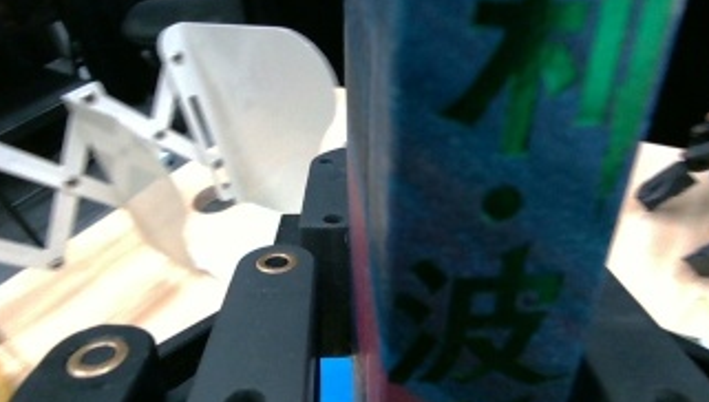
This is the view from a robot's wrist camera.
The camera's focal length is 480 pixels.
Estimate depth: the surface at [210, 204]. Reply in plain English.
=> In this image, the depth of the surface at [210, 204] is roughly 18.2 in.
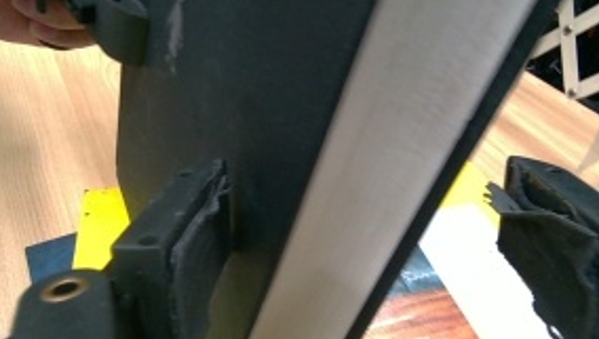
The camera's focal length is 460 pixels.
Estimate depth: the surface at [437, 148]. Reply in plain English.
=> In this image, the depth of the surface at [437, 148] is roughly 3.3 in.
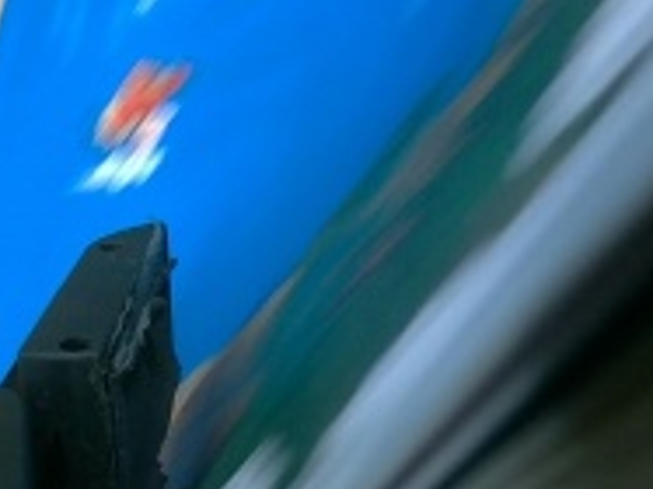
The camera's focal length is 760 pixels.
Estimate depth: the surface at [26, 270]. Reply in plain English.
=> In this image, the depth of the surface at [26, 270] is roughly 6.4 in.
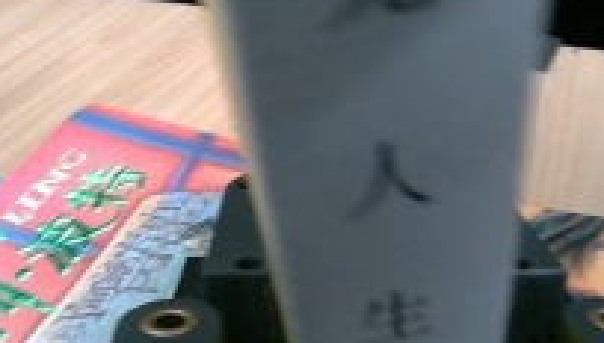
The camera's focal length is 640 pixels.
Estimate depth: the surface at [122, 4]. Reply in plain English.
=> In this image, the depth of the surface at [122, 4] is roughly 20.7 in.
